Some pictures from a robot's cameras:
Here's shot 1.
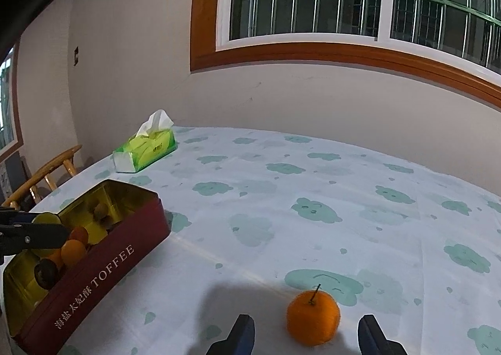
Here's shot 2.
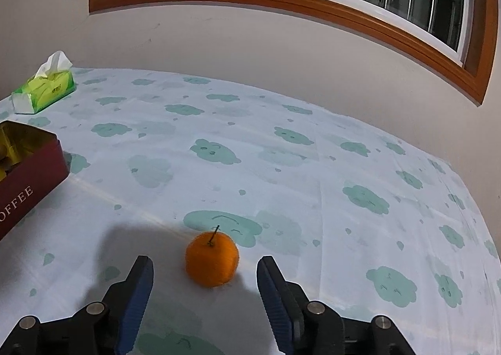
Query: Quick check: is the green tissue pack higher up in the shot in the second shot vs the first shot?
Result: yes
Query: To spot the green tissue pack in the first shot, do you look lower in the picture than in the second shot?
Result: yes
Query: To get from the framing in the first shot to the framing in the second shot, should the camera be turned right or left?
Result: right
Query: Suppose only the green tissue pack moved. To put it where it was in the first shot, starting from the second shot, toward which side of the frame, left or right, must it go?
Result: right
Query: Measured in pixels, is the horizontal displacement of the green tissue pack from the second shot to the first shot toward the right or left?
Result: right
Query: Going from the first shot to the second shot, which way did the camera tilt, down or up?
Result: down
